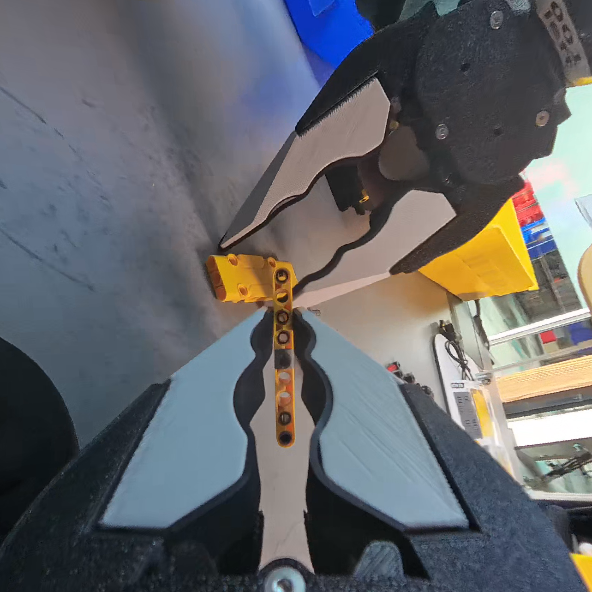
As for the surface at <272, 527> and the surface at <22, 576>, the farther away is the surface at <272, 527>.
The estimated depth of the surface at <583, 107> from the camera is 192 inches.
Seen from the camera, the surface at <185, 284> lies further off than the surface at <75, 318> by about 2 inches.
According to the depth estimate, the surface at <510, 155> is 7 inches from the camera.
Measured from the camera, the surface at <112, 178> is 6 inches away.
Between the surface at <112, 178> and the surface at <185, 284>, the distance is 2 inches.
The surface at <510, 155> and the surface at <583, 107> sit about 241 inches from each other.
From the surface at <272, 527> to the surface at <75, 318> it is 5 inches.
